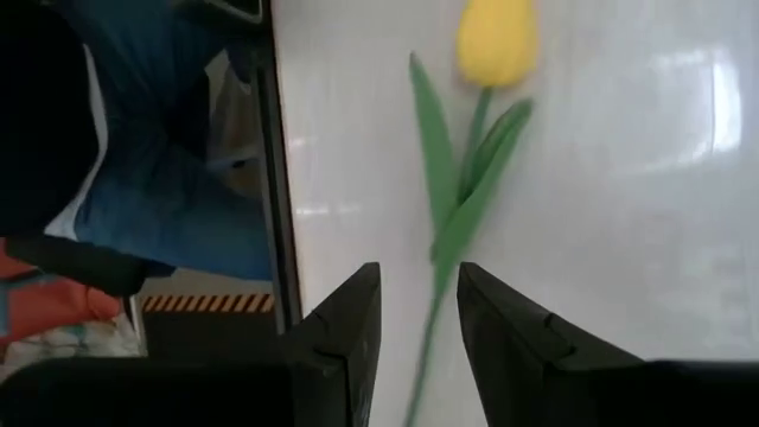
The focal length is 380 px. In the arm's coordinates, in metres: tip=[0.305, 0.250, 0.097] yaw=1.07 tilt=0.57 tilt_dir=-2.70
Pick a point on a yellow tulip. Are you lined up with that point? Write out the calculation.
Yellow tulip: pixel (496, 45)
Where the gripper would land: (489, 248)
Gap right in the picture ≈ 0.007 m
Gap up in the picture ≈ 0.087 m
Picture right, in the arm's axes = (cos(yaw), sin(yaw)) = (cos(1.07), sin(1.07)) = (0.480, 0.877)
Picture up, in the arm's axes = (-sin(yaw), cos(yaw)) = (-0.877, 0.480)
Move = gap right × picture right + gap up × picture up = 0.007 × (0.480, 0.877) + 0.087 × (-0.877, 0.480) = (-0.073, 0.048) m
Target = tip + move = (0.305, 0.250) + (-0.073, 0.048) = (0.232, 0.298) m
Length of the move = √((-0.073)² + 0.048²) = 0.087 m
Lined up (within 0.02 m)? 0.087 ≥ 0.02, so no
